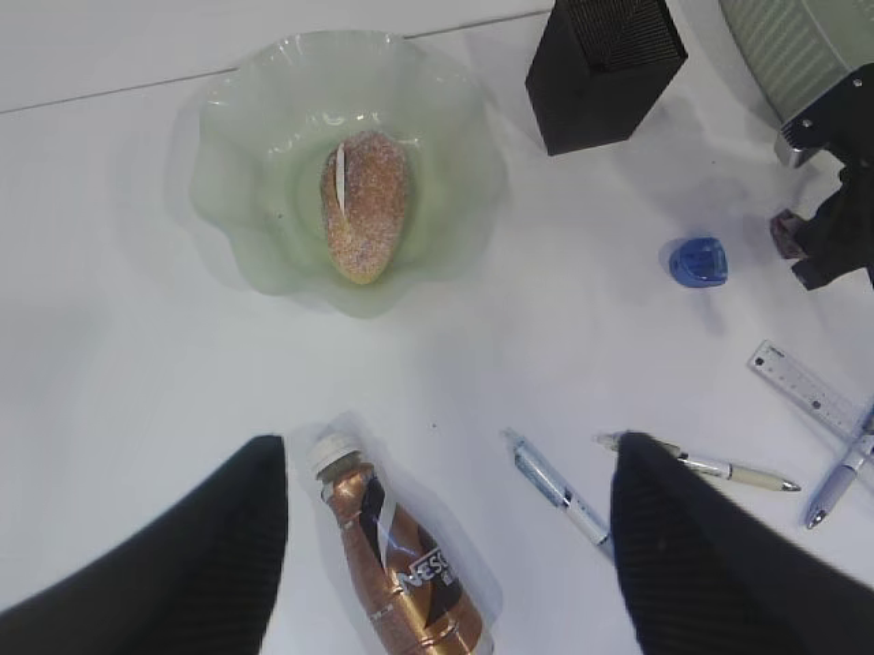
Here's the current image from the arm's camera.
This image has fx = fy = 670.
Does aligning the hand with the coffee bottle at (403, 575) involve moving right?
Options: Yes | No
No

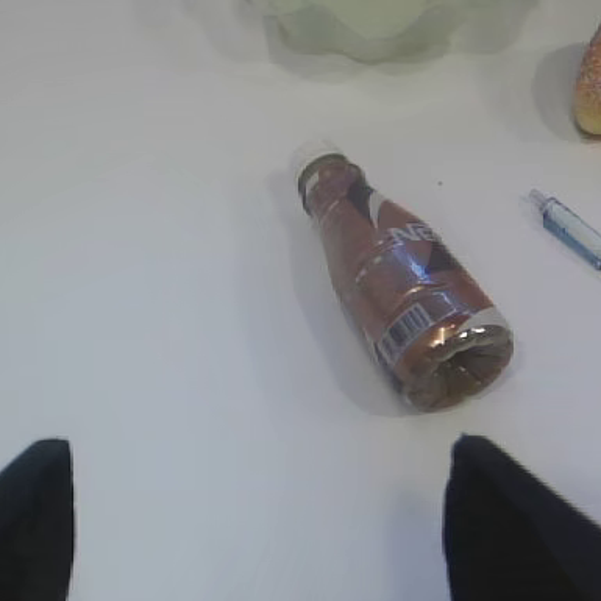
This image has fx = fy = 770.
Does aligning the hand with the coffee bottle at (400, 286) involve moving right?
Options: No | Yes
Yes

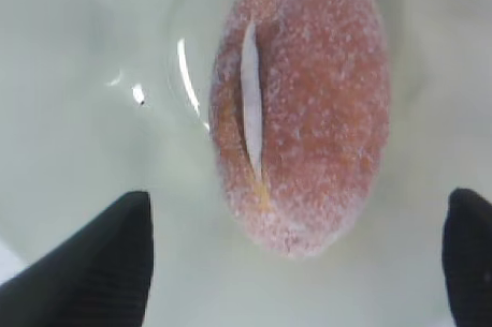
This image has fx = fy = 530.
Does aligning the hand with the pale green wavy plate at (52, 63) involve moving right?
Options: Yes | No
No

